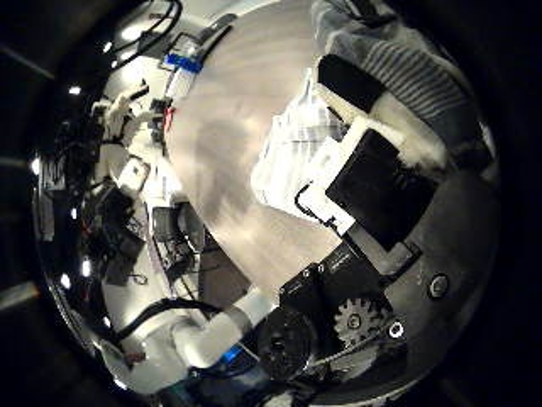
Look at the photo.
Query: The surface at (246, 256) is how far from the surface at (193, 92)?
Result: 0.791 metres
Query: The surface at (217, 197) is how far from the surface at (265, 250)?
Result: 0.194 metres
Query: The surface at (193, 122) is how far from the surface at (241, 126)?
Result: 0.335 metres
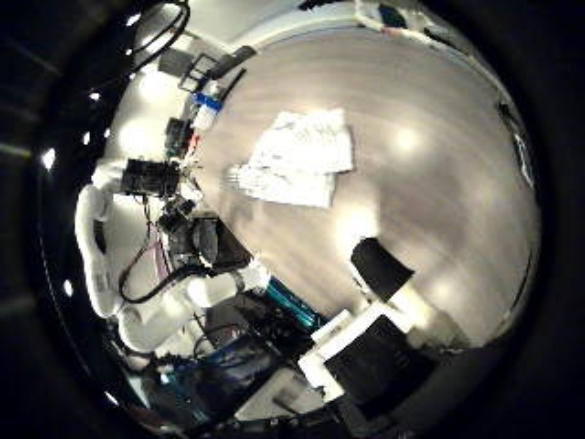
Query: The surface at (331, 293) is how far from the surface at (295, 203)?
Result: 0.284 metres
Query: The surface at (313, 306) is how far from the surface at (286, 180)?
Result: 0.403 metres
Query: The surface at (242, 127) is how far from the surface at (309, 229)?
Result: 0.608 metres
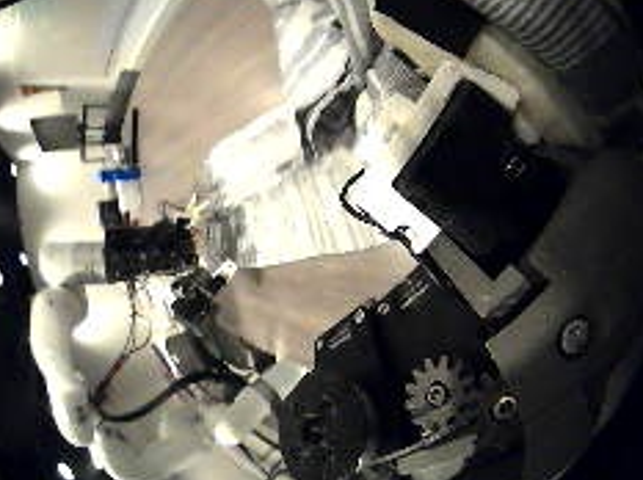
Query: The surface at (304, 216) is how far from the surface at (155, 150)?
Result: 0.768 metres
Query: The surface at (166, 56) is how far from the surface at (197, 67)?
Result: 0.348 metres
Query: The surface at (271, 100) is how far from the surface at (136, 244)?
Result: 0.333 metres
